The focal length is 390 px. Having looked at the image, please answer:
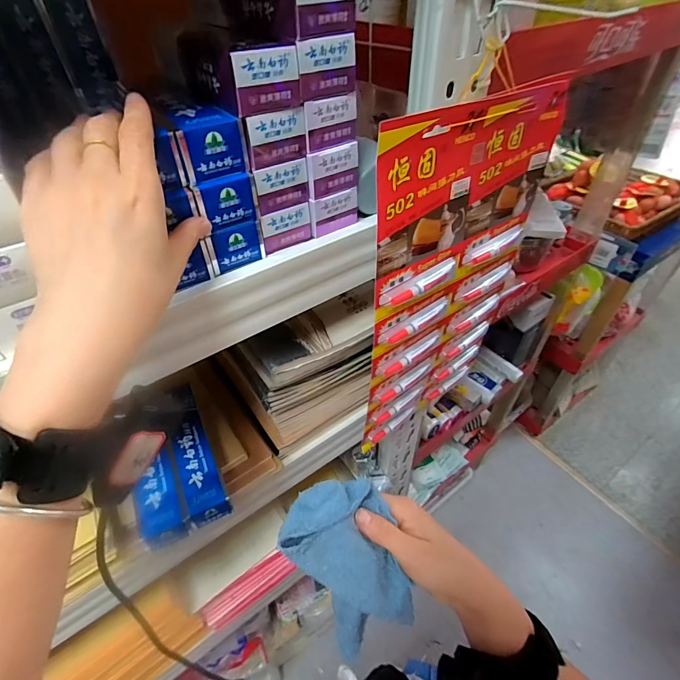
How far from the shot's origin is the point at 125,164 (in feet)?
0.703

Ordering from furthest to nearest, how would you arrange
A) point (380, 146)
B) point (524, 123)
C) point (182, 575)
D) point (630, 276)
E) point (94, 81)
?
point (630, 276), point (182, 575), point (94, 81), point (524, 123), point (380, 146)

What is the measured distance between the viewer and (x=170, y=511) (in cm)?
40.6

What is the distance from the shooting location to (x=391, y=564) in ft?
1.025

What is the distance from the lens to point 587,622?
1.353 metres

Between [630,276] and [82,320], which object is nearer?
[82,320]

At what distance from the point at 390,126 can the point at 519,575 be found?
1705mm

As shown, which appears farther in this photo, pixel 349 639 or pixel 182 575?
pixel 182 575

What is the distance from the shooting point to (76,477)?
195 mm

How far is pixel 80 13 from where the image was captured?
395mm

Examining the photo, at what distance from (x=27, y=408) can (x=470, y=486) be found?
1609 millimetres

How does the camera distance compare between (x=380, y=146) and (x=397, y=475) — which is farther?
(x=397, y=475)

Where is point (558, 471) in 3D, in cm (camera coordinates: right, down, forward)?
(93.1, 56.1, 166.1)

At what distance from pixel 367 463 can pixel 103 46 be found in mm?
698

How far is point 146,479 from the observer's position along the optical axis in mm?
430

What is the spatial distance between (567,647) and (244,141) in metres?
1.781

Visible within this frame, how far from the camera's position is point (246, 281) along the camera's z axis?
318 millimetres

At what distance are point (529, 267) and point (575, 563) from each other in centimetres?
125.8

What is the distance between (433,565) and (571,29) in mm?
588

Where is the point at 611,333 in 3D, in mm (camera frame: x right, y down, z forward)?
(1088, -28, 1557)

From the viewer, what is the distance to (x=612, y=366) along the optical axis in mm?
1933

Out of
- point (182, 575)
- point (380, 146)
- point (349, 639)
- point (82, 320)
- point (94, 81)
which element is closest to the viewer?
point (82, 320)

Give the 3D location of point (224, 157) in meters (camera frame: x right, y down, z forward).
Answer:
(-0.081, -0.128, 0.273)
